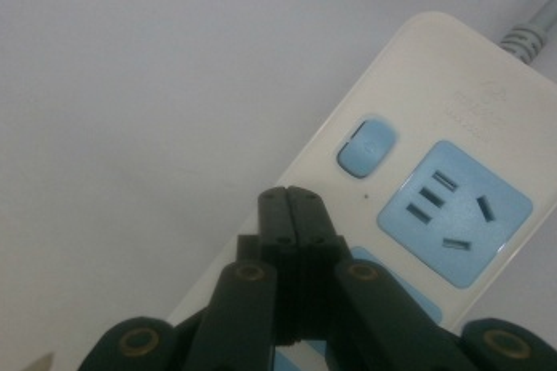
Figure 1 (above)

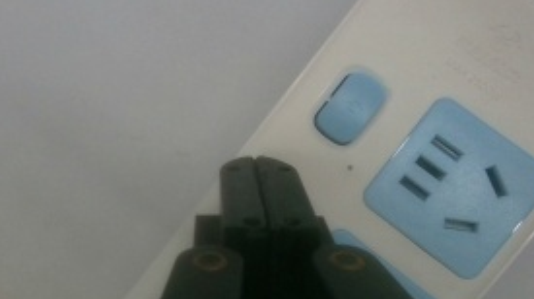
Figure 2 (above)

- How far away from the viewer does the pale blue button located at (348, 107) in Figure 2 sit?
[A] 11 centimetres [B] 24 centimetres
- A
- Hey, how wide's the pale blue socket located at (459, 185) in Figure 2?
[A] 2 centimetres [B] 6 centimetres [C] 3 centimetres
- C
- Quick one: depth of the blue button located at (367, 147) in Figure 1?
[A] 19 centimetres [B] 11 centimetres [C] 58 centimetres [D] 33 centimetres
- B
